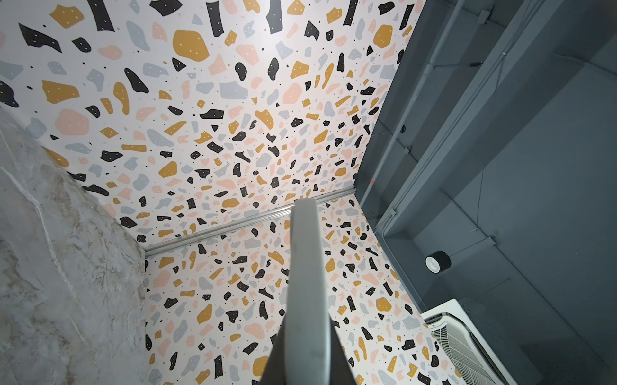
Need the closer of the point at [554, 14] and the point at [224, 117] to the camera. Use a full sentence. Of the point at [554, 14] and the point at [224, 117], the lower depth value goes to the point at [224, 117].
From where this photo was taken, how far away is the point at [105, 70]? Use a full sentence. The estimated depth of the point at [105, 70] from the camera is 419 mm.
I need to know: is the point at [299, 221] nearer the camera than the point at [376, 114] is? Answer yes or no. Yes.
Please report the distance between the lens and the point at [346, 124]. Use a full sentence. The depth of the point at [346, 124] is 807 mm.
